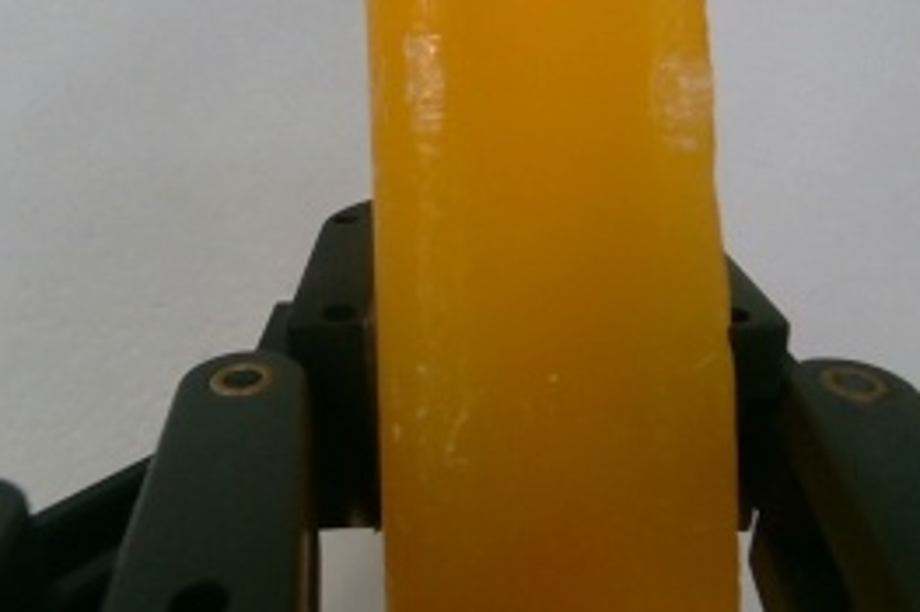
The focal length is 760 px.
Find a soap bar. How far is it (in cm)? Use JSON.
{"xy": [554, 365], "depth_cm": 7.3}
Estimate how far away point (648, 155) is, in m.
0.075
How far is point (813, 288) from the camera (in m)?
0.178
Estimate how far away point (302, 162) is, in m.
0.175
